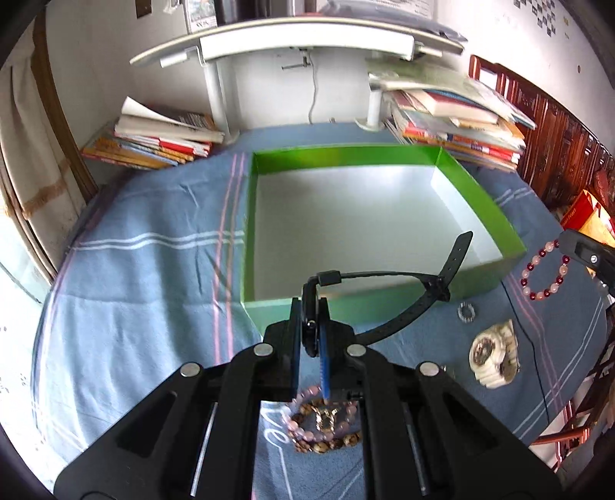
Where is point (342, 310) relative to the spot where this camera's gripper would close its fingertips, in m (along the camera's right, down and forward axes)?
(0.027, 0.015, 0.040)

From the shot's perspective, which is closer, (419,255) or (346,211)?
(419,255)

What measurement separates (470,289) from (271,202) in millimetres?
267

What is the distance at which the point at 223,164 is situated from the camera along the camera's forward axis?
0.384 meters

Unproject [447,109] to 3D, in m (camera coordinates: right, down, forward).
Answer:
(0.226, -0.218, 0.286)

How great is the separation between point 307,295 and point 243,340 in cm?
12.7

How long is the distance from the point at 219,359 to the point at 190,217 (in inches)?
8.29

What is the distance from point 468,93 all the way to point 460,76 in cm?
15.3

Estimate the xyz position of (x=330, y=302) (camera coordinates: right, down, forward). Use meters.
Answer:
(0.016, 0.039, 0.156)

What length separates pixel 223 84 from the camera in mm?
426

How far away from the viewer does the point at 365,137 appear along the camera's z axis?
1.528ft

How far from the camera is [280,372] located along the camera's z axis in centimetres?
7.3

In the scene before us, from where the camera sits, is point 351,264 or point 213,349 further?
point 351,264

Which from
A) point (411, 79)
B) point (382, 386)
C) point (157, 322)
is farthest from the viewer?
point (411, 79)

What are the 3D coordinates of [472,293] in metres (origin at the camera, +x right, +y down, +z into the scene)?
(0.180, 0.053, 0.208)

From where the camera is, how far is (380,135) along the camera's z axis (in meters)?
0.474

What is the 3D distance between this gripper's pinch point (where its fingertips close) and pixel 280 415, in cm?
11.3

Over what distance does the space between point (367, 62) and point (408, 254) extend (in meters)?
0.344

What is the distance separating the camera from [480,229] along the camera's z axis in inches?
9.49

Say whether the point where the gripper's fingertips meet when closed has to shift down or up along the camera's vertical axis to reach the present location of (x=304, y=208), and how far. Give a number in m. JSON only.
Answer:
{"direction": "up", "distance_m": 0.083}

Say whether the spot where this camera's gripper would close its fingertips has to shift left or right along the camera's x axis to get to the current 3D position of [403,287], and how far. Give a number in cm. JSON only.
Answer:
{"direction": "right", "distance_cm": 6.8}

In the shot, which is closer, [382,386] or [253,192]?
[382,386]

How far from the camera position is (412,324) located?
0.676ft

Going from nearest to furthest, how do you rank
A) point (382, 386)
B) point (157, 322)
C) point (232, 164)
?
1. point (382, 386)
2. point (157, 322)
3. point (232, 164)

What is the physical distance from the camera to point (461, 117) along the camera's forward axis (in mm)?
295

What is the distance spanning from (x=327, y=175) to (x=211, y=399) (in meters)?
0.296

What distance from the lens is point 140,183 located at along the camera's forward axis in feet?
1.241
